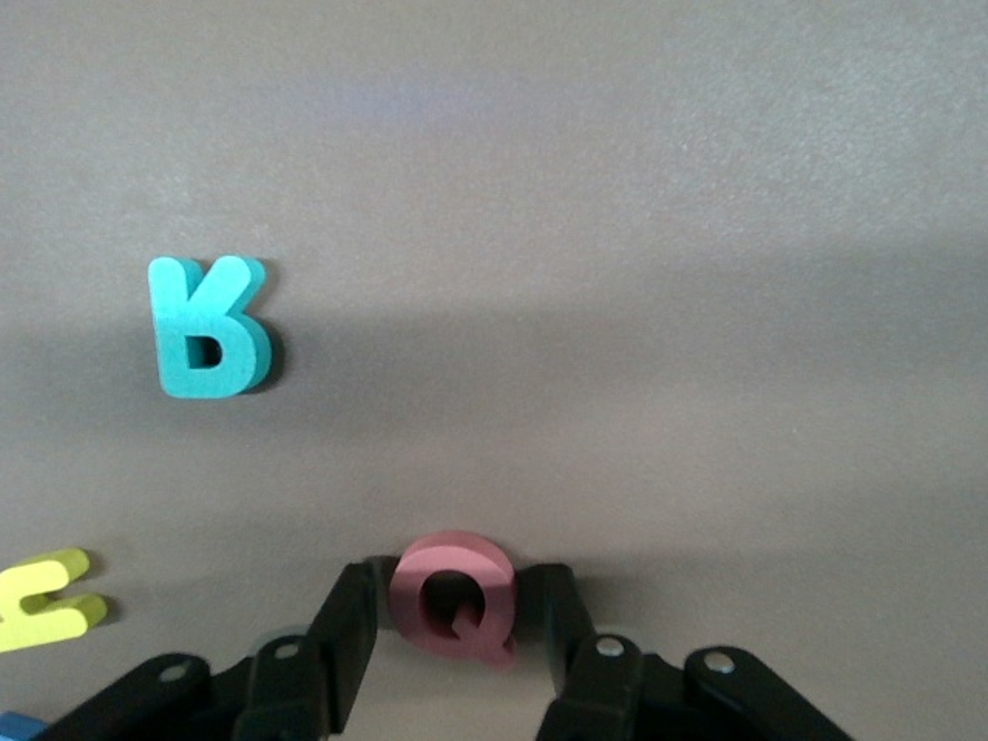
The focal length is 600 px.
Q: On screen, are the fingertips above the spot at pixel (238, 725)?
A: Yes.
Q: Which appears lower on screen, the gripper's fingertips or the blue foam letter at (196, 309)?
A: The gripper's fingertips.
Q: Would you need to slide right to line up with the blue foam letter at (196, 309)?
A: No.
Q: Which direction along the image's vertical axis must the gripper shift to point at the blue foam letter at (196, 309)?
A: Up.
